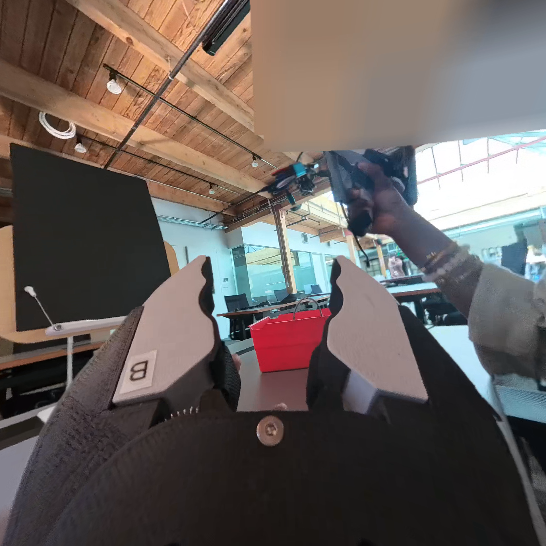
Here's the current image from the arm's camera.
Q1. Which of these two is further from the camera: the red plastic bin at x=288, y=339, point x=3, y=98? Answer in a sentence.
A1. Comparing the red plastic bin at x=288, y=339 with point x=3, y=98, the object at greater depth is point x=3, y=98.

Q2. nearer the camera? the grey table at x=274, y=390 or the black panel at x=85, y=236
Answer in a sentence.
A2. Between the grey table at x=274, y=390 and the black panel at x=85, y=236, the one closer to the camera is the grey table.

Q3. Tell me the distance from the camera to the wooden-beamed ceiling at x=133, y=59. Answer in a sentence.
A3. The depth of the wooden-beamed ceiling at x=133, y=59 is 2.34 m.

Q4. how far the black panel at x=85, y=236 from the wooden-beamed ceiling at x=133, y=59
Answer in a sentence.
A4. The wooden-beamed ceiling at x=133, y=59 lies at a distance from the black panel at x=85, y=236 of about 2.95 m.

Q5. When you look at this picture and think about how far things are from the camera, which would you say is nearer, point x=196, y=186 or point x=4, y=361? Answer in a sentence.
A5. Weighing point x=196, y=186 against point x=4, y=361 for camera distance, the nearer is point x=4, y=361.

